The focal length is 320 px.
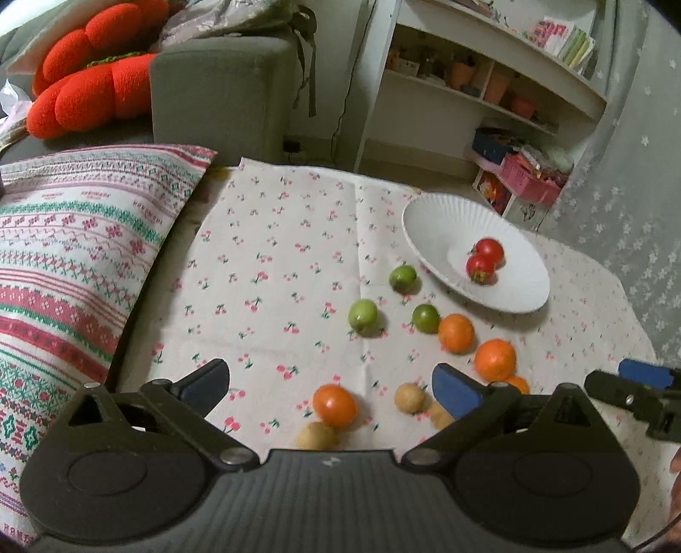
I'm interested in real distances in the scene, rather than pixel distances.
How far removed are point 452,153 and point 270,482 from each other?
1.598 m

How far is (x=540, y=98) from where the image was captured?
103.5 cm

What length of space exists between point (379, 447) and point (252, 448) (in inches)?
3.75

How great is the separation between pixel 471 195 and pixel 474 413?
1.481 meters

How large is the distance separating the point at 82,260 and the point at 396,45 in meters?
1.237

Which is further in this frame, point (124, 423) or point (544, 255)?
point (544, 255)

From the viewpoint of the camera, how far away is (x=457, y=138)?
1.290 m

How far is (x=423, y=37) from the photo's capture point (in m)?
0.907

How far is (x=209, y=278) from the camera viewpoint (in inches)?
11.76

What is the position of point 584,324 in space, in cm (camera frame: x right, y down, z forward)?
(38.2, 5.0, 36.4)

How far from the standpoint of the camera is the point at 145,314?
0.842 feet

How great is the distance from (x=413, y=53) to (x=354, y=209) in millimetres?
1014

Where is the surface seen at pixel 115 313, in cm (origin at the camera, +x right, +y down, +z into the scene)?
(-17.0, 1.7, 20.7)

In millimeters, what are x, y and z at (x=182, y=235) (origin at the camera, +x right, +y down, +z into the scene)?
(-171, -64, 333)

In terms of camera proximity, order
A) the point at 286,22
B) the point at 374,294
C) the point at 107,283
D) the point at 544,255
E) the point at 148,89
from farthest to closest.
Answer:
the point at 286,22 > the point at 544,255 > the point at 148,89 > the point at 374,294 > the point at 107,283

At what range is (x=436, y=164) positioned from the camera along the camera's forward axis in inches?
54.55

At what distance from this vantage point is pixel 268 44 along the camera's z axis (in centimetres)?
36.4

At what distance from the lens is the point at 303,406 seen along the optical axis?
0.765 ft

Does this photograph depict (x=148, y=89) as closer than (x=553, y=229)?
Yes

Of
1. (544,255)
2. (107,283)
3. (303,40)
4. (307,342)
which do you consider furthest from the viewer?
(303,40)

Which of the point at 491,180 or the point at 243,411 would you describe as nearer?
the point at 243,411

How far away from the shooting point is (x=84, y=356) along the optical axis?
17.0 cm

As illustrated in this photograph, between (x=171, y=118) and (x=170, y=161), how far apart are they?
10.2 centimetres
